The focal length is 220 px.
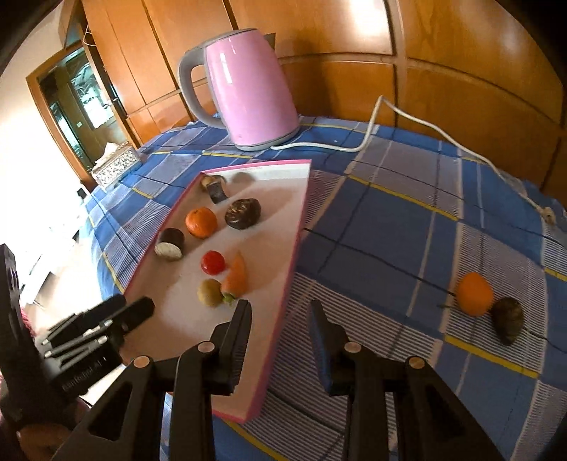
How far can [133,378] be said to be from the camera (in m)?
0.053

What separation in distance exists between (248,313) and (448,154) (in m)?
0.400

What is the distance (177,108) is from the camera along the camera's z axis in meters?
0.704

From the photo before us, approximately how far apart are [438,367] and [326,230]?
181mm

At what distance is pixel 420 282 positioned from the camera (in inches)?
6.95

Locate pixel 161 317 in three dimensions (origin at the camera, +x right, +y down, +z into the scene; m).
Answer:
(-0.130, 0.077, 0.207)

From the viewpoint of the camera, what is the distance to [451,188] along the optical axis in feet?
0.769

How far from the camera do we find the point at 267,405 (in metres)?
0.139

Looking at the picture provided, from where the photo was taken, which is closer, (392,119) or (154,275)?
(154,275)

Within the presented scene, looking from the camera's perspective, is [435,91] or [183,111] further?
[183,111]

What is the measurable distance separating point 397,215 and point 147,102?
1.192 meters

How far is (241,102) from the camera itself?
0.312 meters

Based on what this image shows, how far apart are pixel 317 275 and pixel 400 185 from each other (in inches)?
6.95

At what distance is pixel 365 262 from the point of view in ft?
0.664

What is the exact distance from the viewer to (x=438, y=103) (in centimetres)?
26.0

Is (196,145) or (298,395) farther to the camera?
(196,145)

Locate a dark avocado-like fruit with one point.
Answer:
[509,319]

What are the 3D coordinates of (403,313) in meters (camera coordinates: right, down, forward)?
(0.110, 0.058, 0.164)
